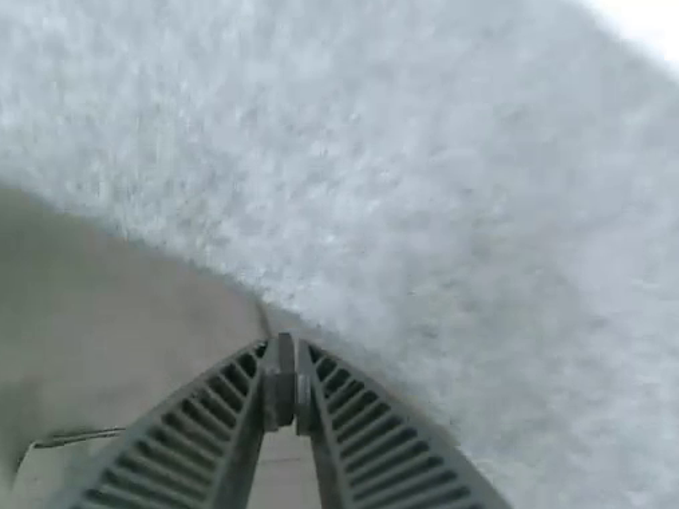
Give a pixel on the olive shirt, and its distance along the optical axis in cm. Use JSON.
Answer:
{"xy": [27, 307], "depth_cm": 23.4}

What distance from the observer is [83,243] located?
0.798 ft

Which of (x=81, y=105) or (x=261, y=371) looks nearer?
(x=261, y=371)

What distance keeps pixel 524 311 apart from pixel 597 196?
7.4cm

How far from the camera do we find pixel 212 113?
26.3cm

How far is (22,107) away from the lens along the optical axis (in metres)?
0.242

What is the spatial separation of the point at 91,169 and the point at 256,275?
0.263 feet

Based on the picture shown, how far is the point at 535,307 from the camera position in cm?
29.8

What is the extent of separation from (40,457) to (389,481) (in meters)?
0.190

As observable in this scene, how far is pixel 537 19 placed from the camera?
31.3 centimetres

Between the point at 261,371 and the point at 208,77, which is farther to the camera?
the point at 208,77

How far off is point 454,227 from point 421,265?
0.026 m

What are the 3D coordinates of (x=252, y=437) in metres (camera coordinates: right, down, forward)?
(-0.016, 0.034, 0.113)

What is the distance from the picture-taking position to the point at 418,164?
0.288 m

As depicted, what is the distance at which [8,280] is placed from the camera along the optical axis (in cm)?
23.3

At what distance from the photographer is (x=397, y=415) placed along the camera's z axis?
104mm

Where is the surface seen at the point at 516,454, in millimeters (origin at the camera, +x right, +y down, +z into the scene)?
(84, 95, 288)

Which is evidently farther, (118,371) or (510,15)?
(510,15)
